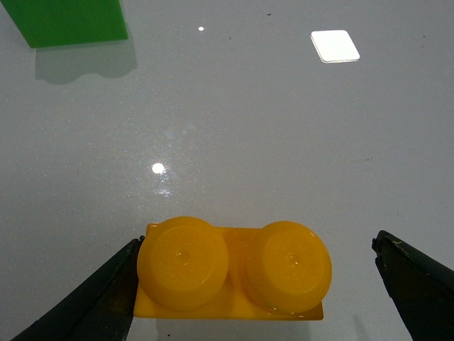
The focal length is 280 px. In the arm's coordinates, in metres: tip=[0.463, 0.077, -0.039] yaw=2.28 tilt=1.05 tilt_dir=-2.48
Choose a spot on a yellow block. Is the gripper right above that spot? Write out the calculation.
Yellow block: at (230, 273)
Going straight down, the gripper lands at: (251, 234)
Error right in the picture ≈ -0.008 m
Error up in the picture ≈ -0.016 m
Picture right, in the arm's axes = (cos(yaw), sin(yaw)) = (cos(2.28), sin(2.28)) = (-0.651, 0.759)
Picture up, in the arm's axes = (-sin(yaw), cos(yaw)) = (-0.759, -0.651)
Move = error right × picture right + error up × picture up = -0.008 × (-0.651, 0.759) + (-0.016) × (-0.759, -0.651) = (0.017, 0.004) m
Target = tip + move = (0.463, 0.077) + (0.017, 0.004) = (0.480, 0.081) m
Length of the move = √(0.017² + 0.004²) = 0.017 m
Lined up (within 0.02 m)? 0.017 < 0.02, so yes
